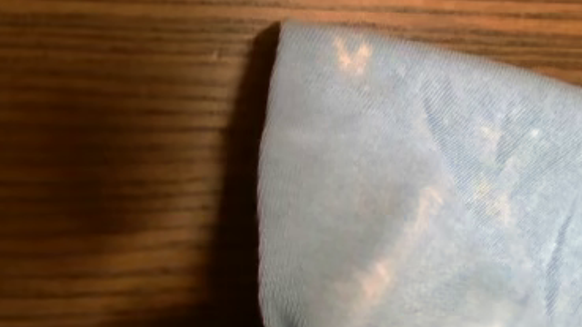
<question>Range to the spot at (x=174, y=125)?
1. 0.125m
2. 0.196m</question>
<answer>1</answer>
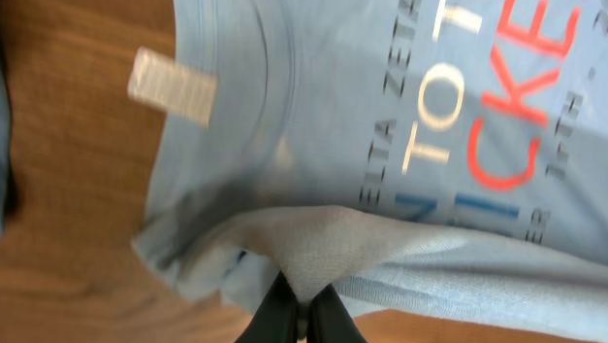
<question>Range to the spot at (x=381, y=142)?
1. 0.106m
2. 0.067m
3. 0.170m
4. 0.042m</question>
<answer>3</answer>
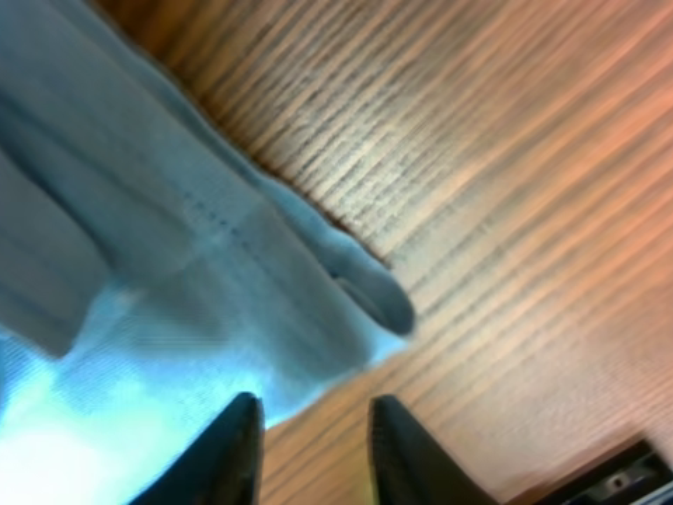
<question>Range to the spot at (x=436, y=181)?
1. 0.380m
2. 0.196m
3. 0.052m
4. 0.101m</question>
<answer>4</answer>
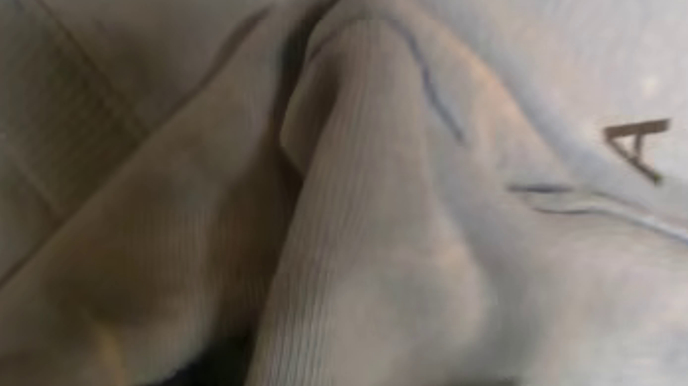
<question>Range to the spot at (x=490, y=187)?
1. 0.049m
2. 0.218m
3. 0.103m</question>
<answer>3</answer>
